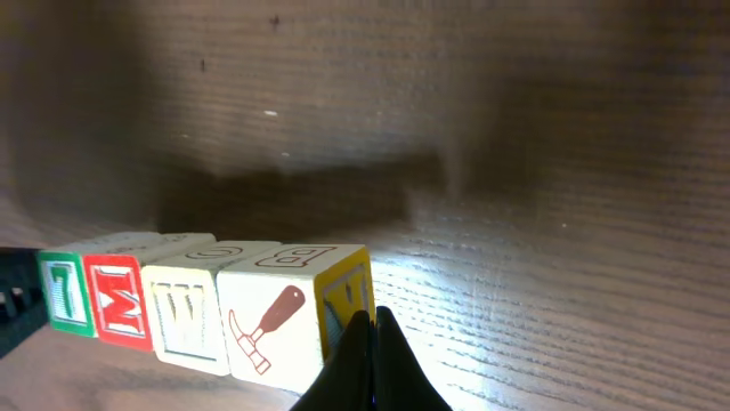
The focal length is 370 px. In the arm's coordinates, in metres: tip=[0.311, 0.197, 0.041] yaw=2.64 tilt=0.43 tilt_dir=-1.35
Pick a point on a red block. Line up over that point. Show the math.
Red block: pixel (112, 270)
Spot straight below the gripper: (400, 280)
Offset right in the image ≈ -0.077 m
Offset up in the image ≈ 0.012 m
Image right, in the arm's axes = (cos(yaw), sin(yaw)) = (cos(2.64), sin(2.64)) = (-0.877, 0.481)
Image up, in the arm's axes = (-sin(yaw), cos(yaw)) = (-0.481, -0.877)
Move = offset right × image right + offset up × image up = -0.077 × (-0.877, 0.481) + 0.012 × (-0.481, -0.877) = (0.062, -0.048) m
New position = tip + move = (0.311, 0.197) + (0.062, -0.048) = (0.373, 0.149) m
Length of the move = √(0.062² + (-0.048)²) = 0.078 m
Lined up before the move (within 0.02 m)? 0.078 ≥ 0.02, so no
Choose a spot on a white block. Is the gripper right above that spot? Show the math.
White block: pixel (178, 279)
Spot straight below the gripper: (400, 280)
Offset right in the image ≈ -0.045 m
Offset up in the image ≈ 0.015 m
Image right, in the arm's axes = (cos(yaw), sin(yaw)) = (cos(2.64), sin(2.64)) = (-0.877, 0.481)
Image up, in the arm's axes = (-sin(yaw), cos(yaw)) = (-0.481, -0.877)
Move = offset right × image right + offset up × image up = -0.045 × (-0.877, 0.481) + 0.015 × (-0.481, -0.877) = (0.032, -0.035) m
New position = tip + move = (0.311, 0.197) + (0.032, -0.035) = (0.343, 0.162) m
Length of the move = √(0.032² + (-0.035)²) = 0.047 m
Lined up (within 0.02 m)? 0.047 ≥ 0.02, so no
